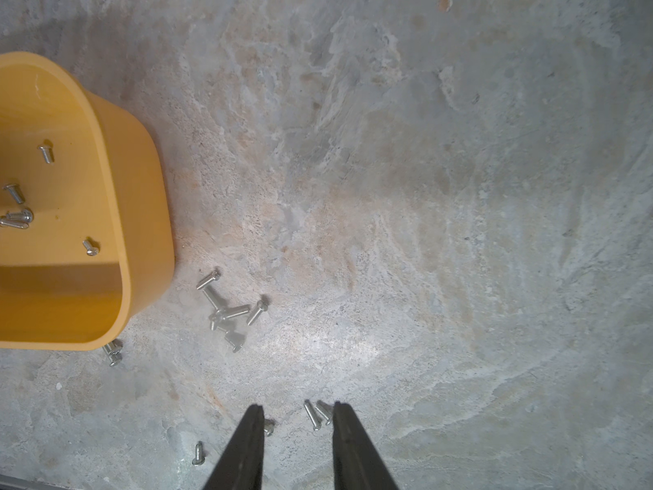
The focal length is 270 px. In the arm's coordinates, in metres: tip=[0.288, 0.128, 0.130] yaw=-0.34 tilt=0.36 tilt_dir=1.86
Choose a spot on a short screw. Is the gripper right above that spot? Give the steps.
Short screw: at (259, 308)
Where the gripper would land: (334, 300)
Error right in the picture ≈ -0.057 m
Error up in the picture ≈ -0.009 m
Picture right, in the arm's axes = (cos(yaw), sin(yaw)) = (cos(-0.34), sin(-0.34)) = (0.943, -0.333)
Picture up, in the arm's axes = (-sin(yaw), cos(yaw)) = (0.333, 0.943)
Move = error right × picture right + error up × picture up = -0.057 × (0.943, -0.333) + (-0.009) × (0.333, 0.943) = (-0.057, 0.010) m
Target = tip + move = (0.288, 0.128) + (-0.057, 0.010) = (0.231, 0.138) m
Distance to move = √((-0.057)² + 0.010²) = 0.058 m
Lined up (within 0.02 m)? 0.058 ≥ 0.02, so no
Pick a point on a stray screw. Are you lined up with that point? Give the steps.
Stray screw: at (197, 462)
Where the gripper would land: (334, 300)
Error right in the picture ≈ -0.128 m
Error up in the picture ≈ -0.163 m
Picture right, in the arm's axes = (cos(yaw), sin(yaw)) = (cos(-0.34), sin(-0.34)) = (0.943, -0.333)
Picture up, in the arm's axes = (-sin(yaw), cos(yaw)) = (0.333, 0.943)
Move = error right × picture right + error up × picture up = -0.128 × (0.943, -0.333) + (-0.163) × (0.333, 0.943) = (-0.175, -0.111) m
Target = tip + move = (0.288, 0.128) + (-0.175, -0.111) = (0.113, 0.017) m
Distance to move = √((-0.175)² + (-0.111)²) = 0.207 m
Lined up (within 0.02 m)? 0.207 ≥ 0.02, so no
